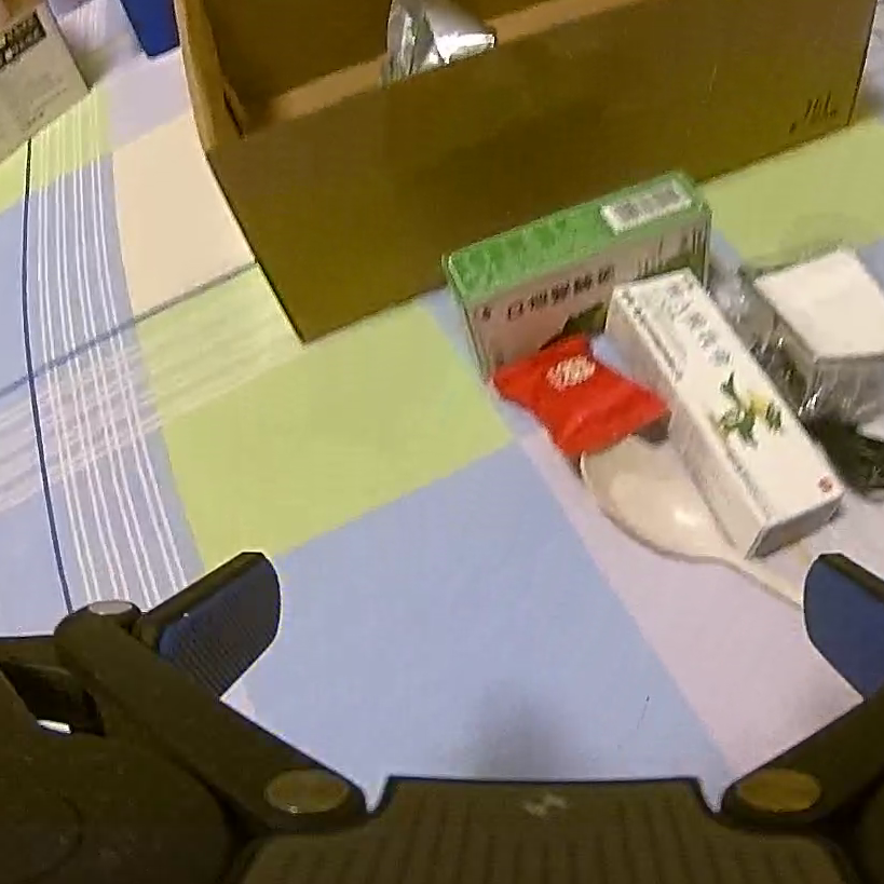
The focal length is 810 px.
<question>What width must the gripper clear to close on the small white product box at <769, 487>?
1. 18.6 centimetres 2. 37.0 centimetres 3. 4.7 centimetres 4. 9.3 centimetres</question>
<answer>3</answer>
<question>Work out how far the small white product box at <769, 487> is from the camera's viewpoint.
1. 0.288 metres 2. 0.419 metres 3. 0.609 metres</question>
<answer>1</answer>
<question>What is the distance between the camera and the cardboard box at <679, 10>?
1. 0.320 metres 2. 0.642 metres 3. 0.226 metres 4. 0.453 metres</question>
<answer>1</answer>
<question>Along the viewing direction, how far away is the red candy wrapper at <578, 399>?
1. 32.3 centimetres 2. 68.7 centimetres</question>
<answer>1</answer>
